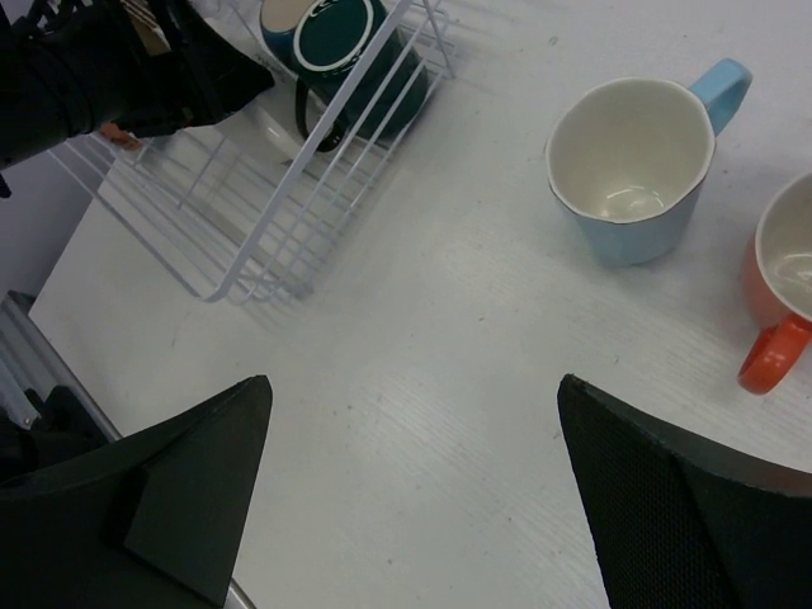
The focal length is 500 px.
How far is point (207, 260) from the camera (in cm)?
52.8
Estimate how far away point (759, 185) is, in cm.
32.1
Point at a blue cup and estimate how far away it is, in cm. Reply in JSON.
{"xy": [631, 171], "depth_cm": 31.5}
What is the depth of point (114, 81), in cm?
31.0
